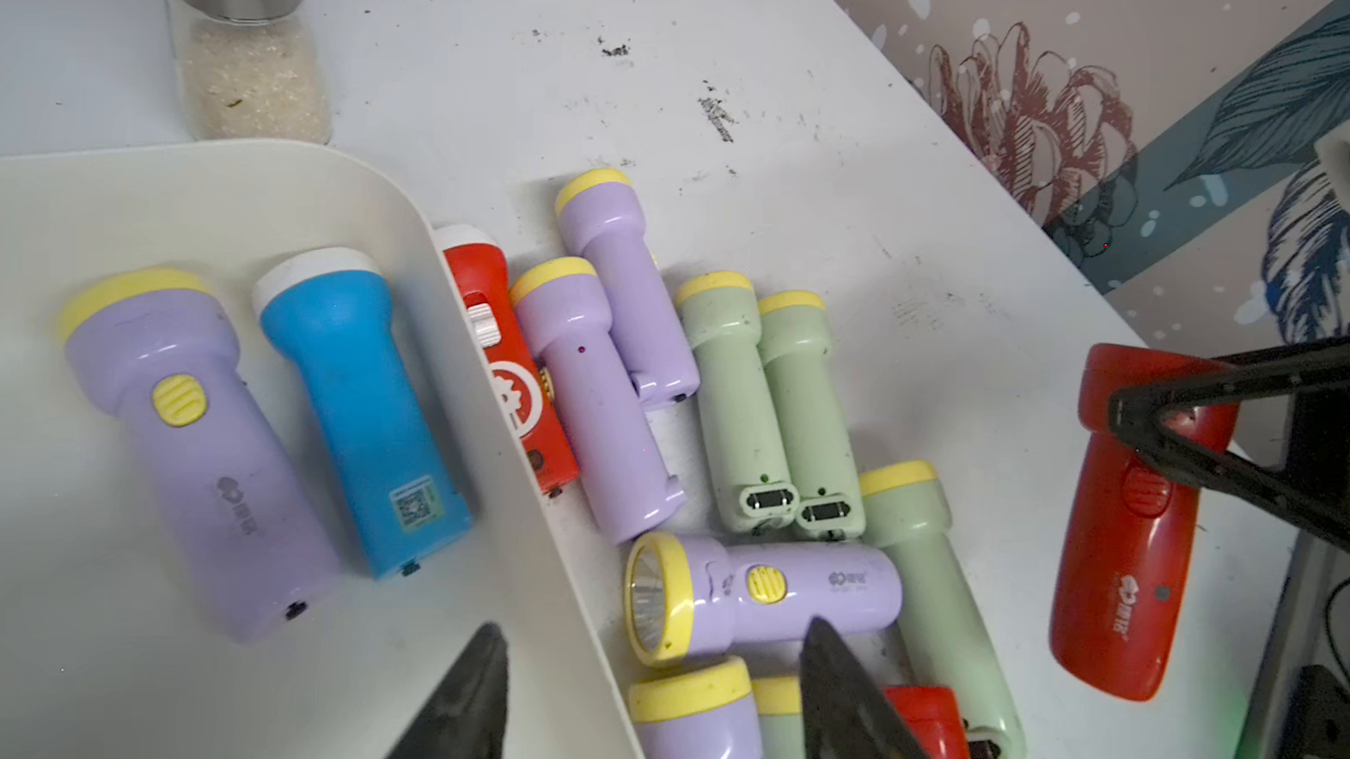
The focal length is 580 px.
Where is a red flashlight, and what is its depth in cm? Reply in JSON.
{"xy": [473, 256], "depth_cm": 25.6}
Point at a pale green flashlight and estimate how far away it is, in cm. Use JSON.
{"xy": [754, 488], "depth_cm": 25.7}
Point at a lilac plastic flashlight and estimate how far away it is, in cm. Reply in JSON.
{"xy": [599, 213], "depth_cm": 30.3}
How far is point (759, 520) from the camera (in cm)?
25.8
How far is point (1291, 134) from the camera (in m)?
0.457
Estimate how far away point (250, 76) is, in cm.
25.2
